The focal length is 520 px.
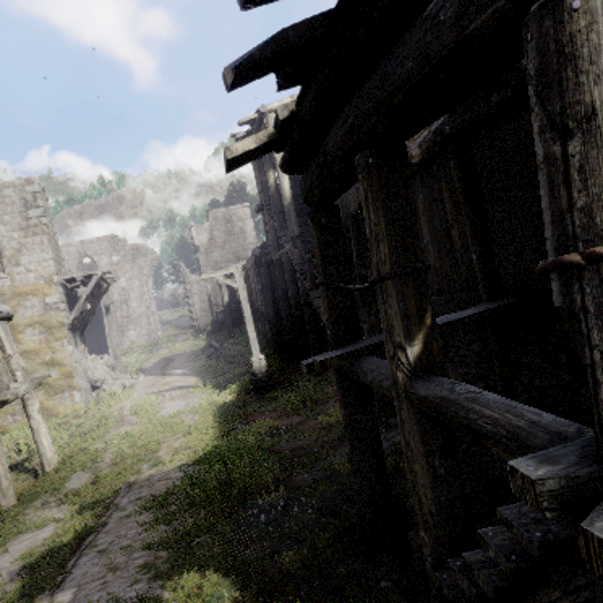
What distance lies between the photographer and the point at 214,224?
49.9 metres

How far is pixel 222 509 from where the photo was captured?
837cm

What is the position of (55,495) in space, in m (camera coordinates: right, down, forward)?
(-5.41, 4.20, 11.45)

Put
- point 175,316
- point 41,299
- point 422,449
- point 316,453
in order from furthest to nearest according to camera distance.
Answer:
point 175,316, point 41,299, point 316,453, point 422,449

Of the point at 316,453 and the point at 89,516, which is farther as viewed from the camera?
the point at 316,453

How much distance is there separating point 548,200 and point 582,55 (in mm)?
538

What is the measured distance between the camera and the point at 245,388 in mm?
20590

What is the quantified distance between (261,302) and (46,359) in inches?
491

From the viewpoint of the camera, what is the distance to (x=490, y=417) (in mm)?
2956

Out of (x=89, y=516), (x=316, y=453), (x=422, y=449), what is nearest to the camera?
(x=422, y=449)

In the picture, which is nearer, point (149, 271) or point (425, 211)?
point (425, 211)

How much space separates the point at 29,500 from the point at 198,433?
4.08 metres

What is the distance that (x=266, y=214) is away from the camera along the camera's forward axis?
24.3 metres

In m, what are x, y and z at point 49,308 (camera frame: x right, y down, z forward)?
(-11.84, 0.29, 23.74)

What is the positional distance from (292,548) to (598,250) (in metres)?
5.85

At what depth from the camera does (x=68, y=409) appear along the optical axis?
23703 millimetres

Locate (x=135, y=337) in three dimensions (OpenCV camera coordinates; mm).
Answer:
(-15453, 3231, 47479)

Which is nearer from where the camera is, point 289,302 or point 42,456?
point 42,456

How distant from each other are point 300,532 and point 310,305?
42.0 ft

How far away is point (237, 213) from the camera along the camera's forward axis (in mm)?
50428

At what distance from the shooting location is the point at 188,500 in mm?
9278

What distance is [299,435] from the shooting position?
39.4 ft

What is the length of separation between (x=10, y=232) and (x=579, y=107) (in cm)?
2622
